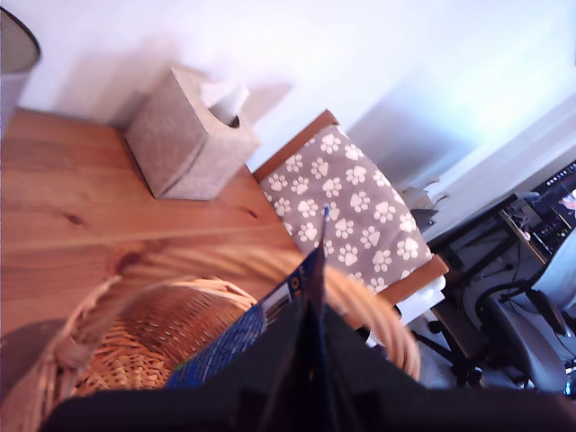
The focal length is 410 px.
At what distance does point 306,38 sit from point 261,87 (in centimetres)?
10.1

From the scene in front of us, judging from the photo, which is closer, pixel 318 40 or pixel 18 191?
pixel 18 191

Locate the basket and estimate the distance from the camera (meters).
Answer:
(136, 346), 0.369 meters

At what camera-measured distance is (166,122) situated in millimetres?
501

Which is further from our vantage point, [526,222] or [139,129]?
[526,222]

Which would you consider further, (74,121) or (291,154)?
(291,154)

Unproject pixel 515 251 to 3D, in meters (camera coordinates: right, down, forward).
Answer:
(1.469, 0.203, 2.720)

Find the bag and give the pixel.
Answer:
(244, 337)

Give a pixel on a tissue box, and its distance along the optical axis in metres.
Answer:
(190, 135), 0.474 metres

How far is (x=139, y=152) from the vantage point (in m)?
0.532

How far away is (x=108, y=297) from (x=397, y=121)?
0.981 metres

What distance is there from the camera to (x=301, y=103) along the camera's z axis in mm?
752

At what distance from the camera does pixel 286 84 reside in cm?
67.8

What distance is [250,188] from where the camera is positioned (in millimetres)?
693

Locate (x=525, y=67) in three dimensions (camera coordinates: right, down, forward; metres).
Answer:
(0.683, -0.453, 1.210)

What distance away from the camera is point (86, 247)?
40.6 centimetres

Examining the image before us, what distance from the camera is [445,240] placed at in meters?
1.070

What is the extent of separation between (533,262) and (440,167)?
4.535ft

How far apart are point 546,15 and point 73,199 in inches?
43.57

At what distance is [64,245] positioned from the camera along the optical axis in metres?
0.390

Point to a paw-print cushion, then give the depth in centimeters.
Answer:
(360, 217), 63.6 centimeters
